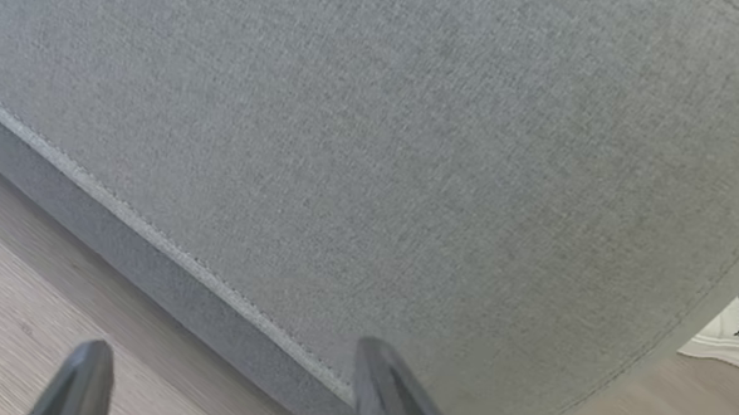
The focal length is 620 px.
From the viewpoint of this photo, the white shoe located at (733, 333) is 75.5 centimetres away.
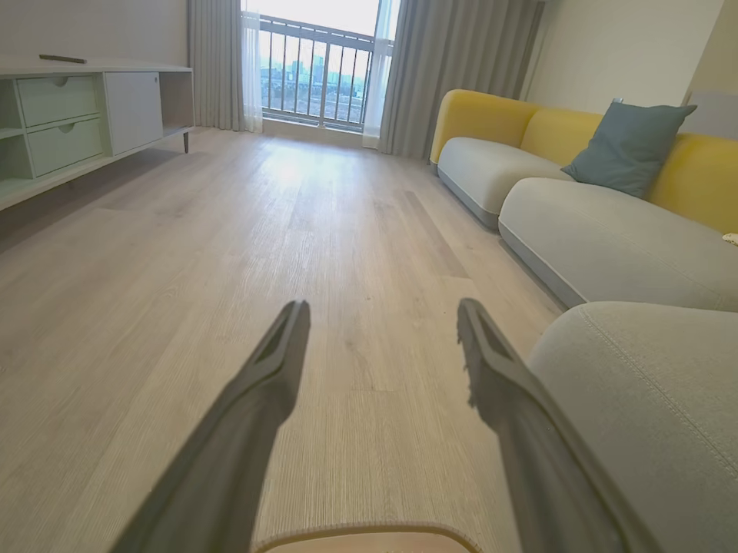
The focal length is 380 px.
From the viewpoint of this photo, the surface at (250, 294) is 110.7 centimetres away.
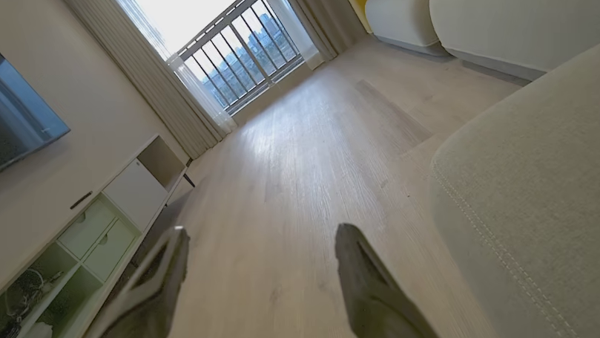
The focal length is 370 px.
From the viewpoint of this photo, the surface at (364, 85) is 217.2 centimetres away.
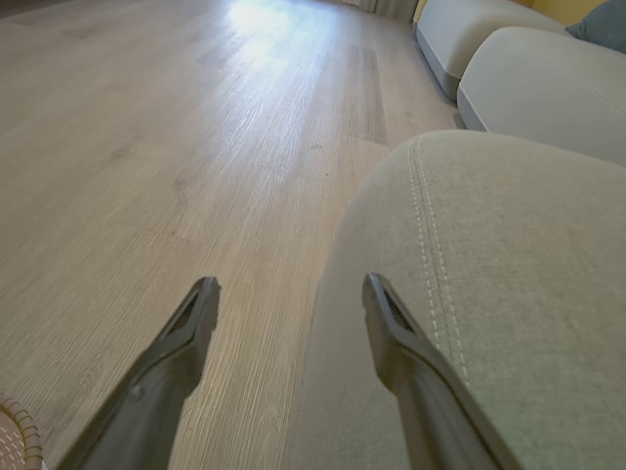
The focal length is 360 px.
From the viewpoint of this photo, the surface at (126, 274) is 53.7 centimetres away.
